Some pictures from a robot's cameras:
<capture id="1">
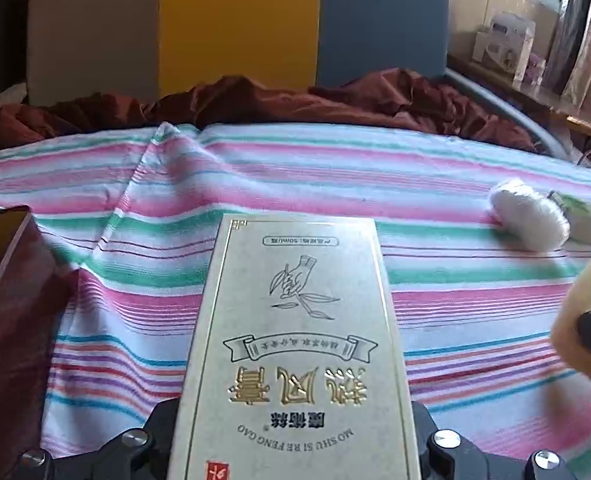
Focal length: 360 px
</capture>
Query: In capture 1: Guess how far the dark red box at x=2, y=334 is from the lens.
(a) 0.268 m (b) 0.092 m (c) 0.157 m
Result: (b)
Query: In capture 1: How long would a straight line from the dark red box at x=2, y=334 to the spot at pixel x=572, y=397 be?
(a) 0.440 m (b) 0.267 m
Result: (b)
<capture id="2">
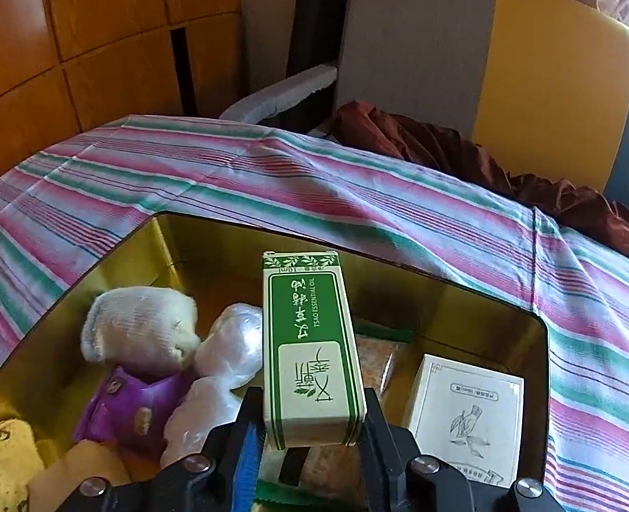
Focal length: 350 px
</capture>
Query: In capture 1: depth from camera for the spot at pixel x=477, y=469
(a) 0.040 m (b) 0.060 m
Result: (b)
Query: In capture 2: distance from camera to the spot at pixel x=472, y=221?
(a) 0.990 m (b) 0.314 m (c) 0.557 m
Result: (b)
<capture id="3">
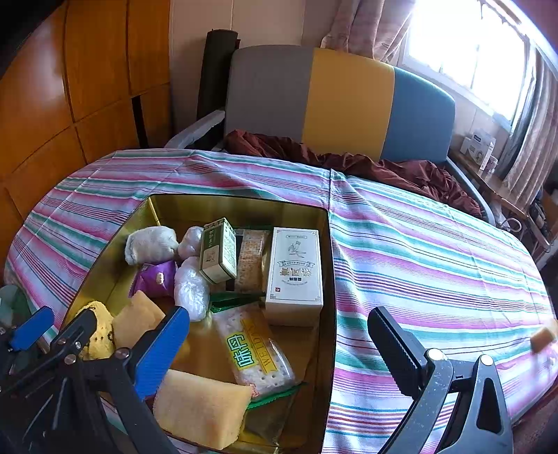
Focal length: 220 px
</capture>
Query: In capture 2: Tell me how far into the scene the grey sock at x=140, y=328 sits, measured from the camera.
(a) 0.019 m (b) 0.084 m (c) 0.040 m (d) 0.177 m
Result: (d)
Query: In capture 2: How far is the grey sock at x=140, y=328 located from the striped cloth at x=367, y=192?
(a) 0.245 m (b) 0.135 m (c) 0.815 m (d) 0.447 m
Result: (a)
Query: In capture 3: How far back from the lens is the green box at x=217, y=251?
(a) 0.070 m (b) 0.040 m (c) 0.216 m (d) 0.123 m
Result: (c)
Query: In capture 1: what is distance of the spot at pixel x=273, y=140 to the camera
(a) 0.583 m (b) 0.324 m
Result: (b)
